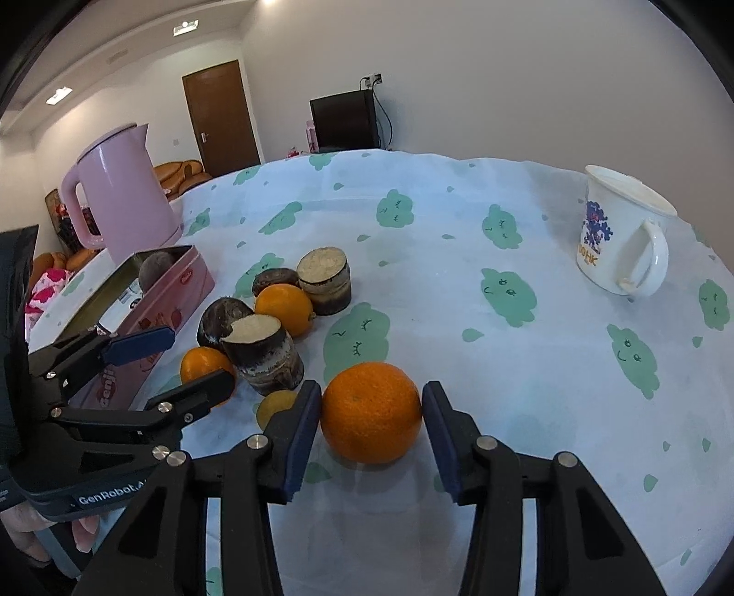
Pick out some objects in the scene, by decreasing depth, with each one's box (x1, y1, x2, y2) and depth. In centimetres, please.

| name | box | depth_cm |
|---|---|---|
| brown wooden door | [182, 61, 261, 177] | 345.1 |
| brown leather sofa | [155, 160, 212, 201] | 264.3 |
| black television | [310, 89, 380, 153] | 155.0 |
| brown round fruit | [138, 251, 175, 293] | 21.9 |
| cut brown vegetable chunk | [296, 247, 351, 315] | 18.7 |
| cut brown vegetable chunk | [222, 314, 304, 396] | 13.7 |
| green-yellow fruit | [256, 390, 297, 431] | 13.0 |

